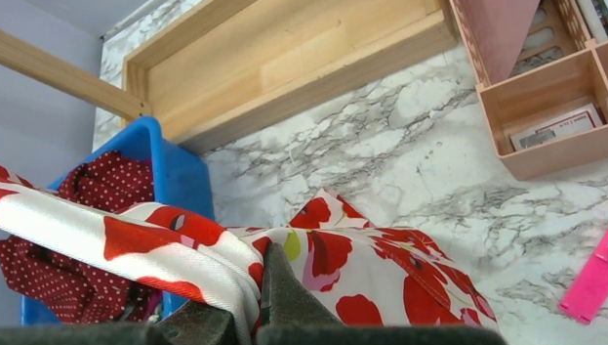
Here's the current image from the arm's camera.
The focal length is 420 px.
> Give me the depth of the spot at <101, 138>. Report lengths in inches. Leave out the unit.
35.0
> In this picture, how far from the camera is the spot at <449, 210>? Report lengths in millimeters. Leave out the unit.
450
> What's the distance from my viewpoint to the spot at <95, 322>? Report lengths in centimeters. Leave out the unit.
50.9
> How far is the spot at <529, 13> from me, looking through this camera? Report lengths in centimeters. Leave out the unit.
33.4
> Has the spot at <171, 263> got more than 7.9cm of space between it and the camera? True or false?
True
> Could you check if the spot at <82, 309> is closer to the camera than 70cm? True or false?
True
